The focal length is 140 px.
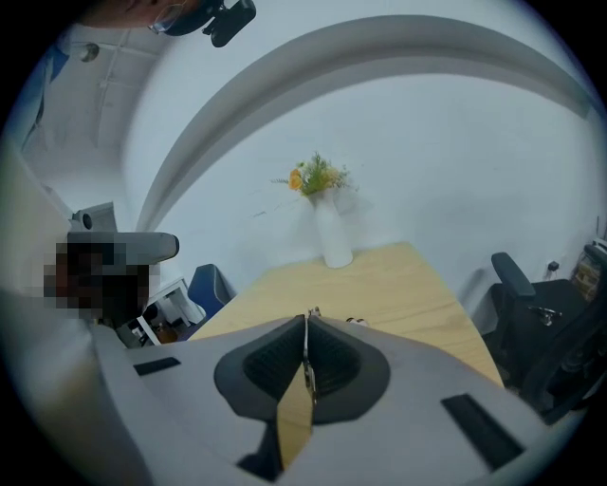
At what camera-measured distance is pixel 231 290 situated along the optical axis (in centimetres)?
92.3

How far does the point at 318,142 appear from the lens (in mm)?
465

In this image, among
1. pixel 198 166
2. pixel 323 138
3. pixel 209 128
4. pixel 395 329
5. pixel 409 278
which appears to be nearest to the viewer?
pixel 395 329

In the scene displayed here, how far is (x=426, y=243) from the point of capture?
1.453 ft

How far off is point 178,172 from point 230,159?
1.846ft

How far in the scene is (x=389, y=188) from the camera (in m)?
0.437

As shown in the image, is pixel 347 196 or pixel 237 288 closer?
pixel 347 196

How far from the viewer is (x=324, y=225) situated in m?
0.436

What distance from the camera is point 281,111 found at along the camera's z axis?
459 mm

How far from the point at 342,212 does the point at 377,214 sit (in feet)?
0.425

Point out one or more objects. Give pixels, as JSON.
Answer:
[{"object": "clip", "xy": [305, 354]}]

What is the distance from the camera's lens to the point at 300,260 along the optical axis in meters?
0.647

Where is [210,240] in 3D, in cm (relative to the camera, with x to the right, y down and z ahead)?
(-62.3, -1.5, 83.6)

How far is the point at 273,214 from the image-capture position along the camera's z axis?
62.0cm

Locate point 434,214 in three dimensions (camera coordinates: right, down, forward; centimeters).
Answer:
(46.9, -10.5, 40.4)

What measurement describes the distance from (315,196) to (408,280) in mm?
334

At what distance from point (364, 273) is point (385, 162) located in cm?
38.1

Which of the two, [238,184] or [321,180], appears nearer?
[321,180]
